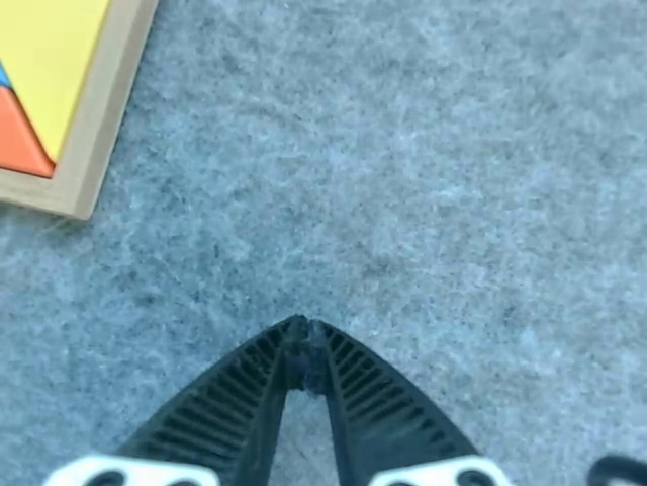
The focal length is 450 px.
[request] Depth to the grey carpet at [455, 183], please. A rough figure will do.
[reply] The depth is 14cm.
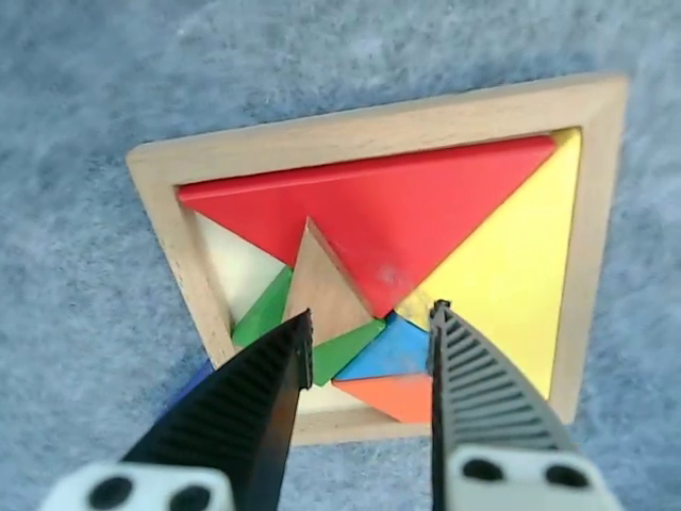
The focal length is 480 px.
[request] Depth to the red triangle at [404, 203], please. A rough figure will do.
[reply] The depth is 12cm.
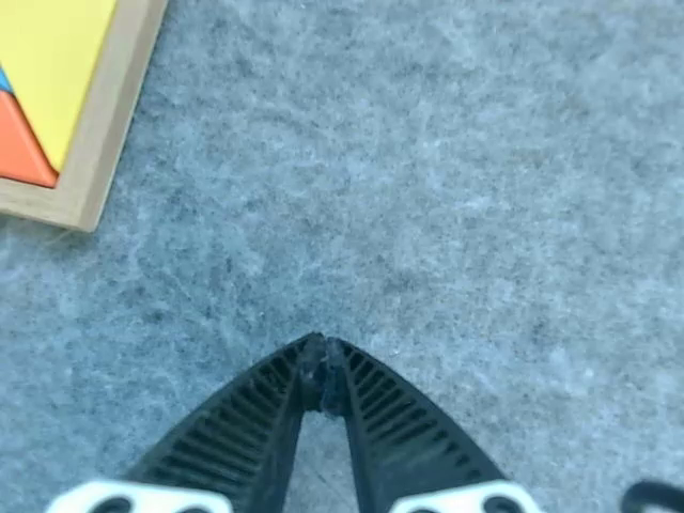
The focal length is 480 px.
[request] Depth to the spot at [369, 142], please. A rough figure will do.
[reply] The depth is 14cm.
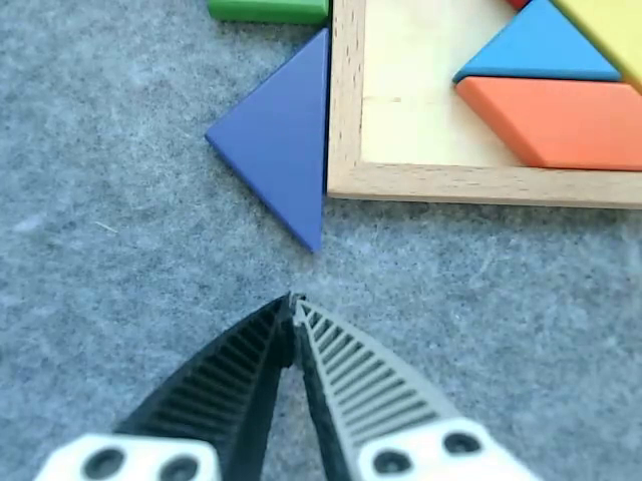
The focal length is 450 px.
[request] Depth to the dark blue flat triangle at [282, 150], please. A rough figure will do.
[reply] The depth is 13cm.
